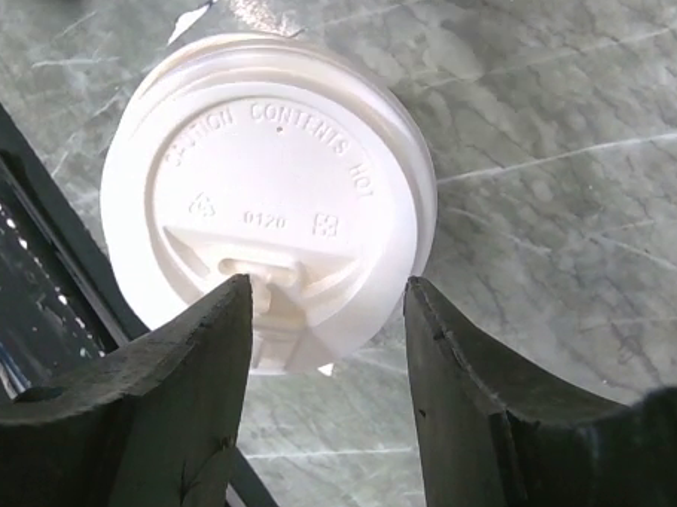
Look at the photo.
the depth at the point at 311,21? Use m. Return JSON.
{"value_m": 0.251}
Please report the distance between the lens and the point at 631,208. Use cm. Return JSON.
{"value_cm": 23.4}
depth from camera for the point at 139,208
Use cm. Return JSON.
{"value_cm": 15.0}
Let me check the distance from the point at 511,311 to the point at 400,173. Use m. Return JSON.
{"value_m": 0.142}
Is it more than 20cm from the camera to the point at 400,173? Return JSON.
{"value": false}
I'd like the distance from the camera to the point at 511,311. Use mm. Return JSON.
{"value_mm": 260}
